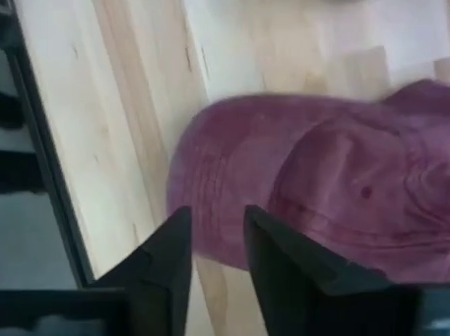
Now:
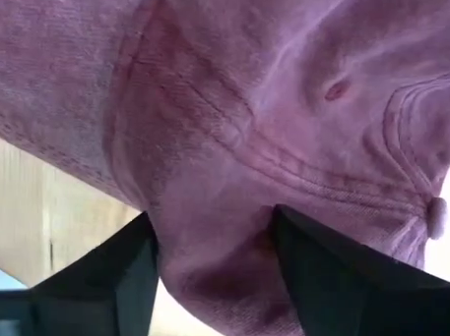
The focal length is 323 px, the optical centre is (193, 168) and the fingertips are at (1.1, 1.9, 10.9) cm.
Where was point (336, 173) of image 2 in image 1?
[398, 233]
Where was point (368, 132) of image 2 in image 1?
[405, 205]
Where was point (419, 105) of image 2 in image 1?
[426, 182]
